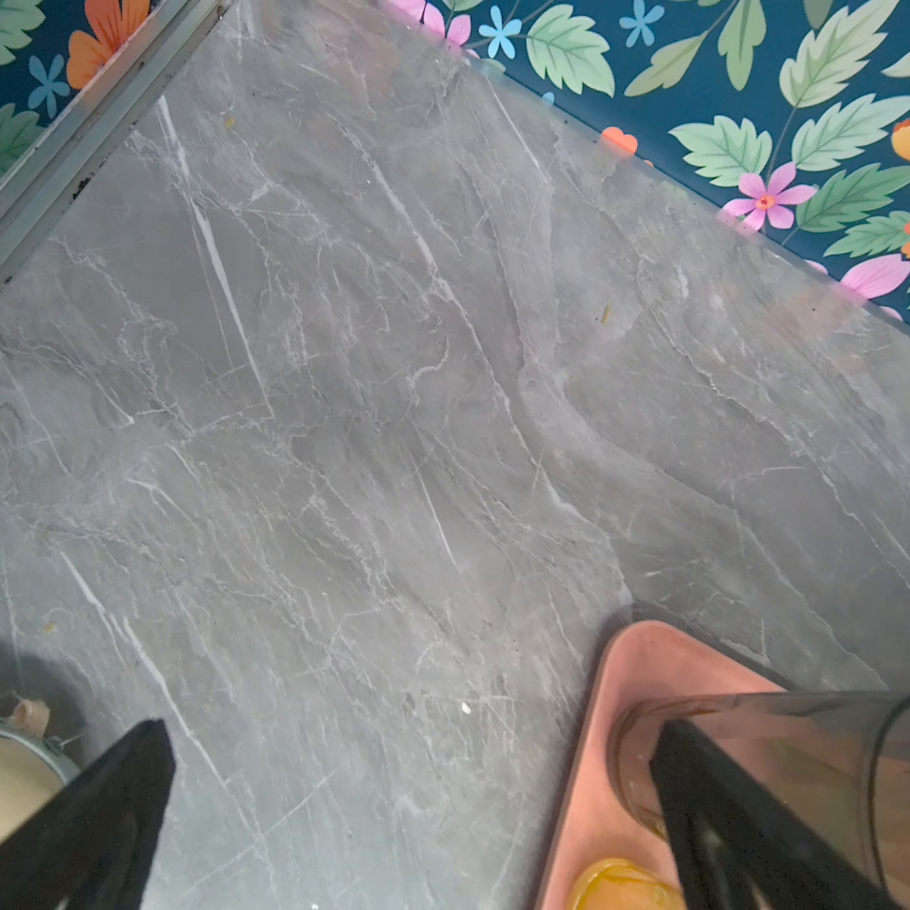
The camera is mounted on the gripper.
- Camera-to-salmon-pink plastic tray near (657, 661) range? Answer in a sentence.
- The distance between the lens and the salmon-pink plastic tray near (657, 661) is 290 mm.
- Sideways distance, fingertips to the salmon-pink plastic tray near (657, 661)? Answer in a sentence.
- The lateral shift required before the jaws line up with the salmon-pink plastic tray near (657, 661) is 132 mm right.
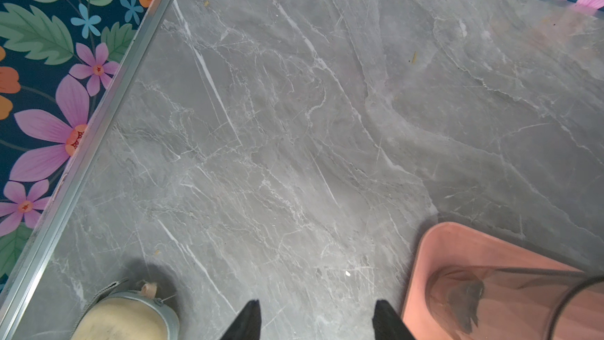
- Camera-to-salmon-pink plastic tray near (451, 244) range? Answer in a sentence.
- The distance between the lens and the salmon-pink plastic tray near (451, 244) is 249 mm.
- Sideways distance, fingertips to the salmon-pink plastic tray near (451, 244)? Answer in a sentence.
- The lateral shift required before the jaws line up with the salmon-pink plastic tray near (451, 244) is 138 mm right.
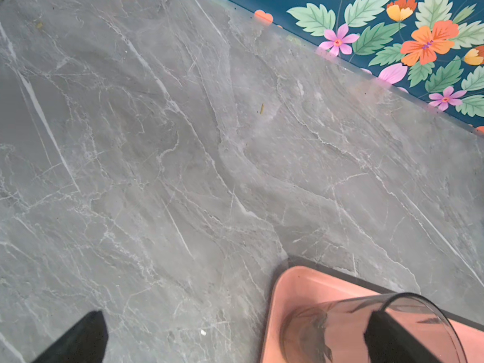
- Camera-to-salmon-pink plastic tray near (304, 287) range? Answer in a sentence.
- The distance between the lens and the salmon-pink plastic tray near (304, 287) is 313 mm.
- Sideways distance, fingertips to the salmon-pink plastic tray near (304, 287)? Answer in a sentence.
- The lateral shift required before the jaws line up with the salmon-pink plastic tray near (304, 287) is 68 mm right.
